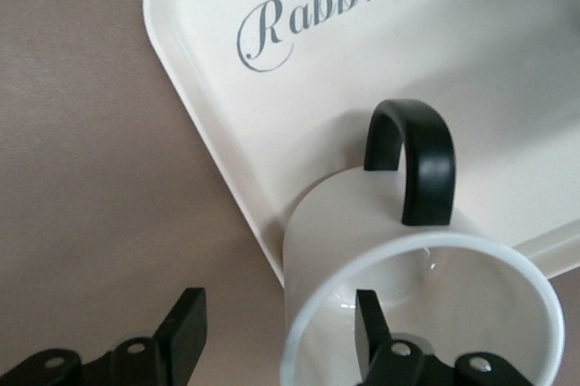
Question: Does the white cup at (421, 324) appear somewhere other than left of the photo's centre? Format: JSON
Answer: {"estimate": "yes"}

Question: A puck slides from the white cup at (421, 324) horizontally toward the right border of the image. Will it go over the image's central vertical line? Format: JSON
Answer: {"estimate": "no"}

